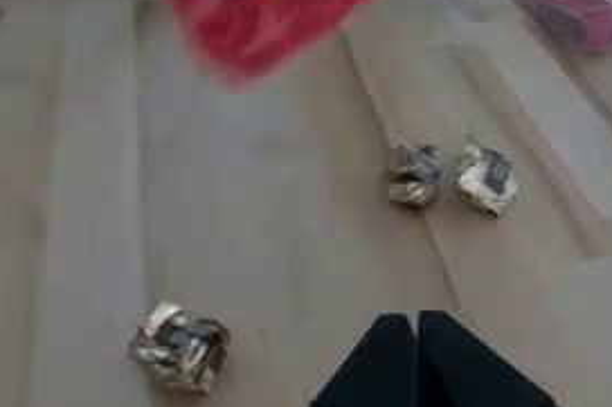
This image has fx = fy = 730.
is the gold-wrapped candy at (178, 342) too wide for a gripper opening of 0.7 inches?
yes
Centring the gold-wrapped candy horizontally in the frame: does it need to travel right or left?
right
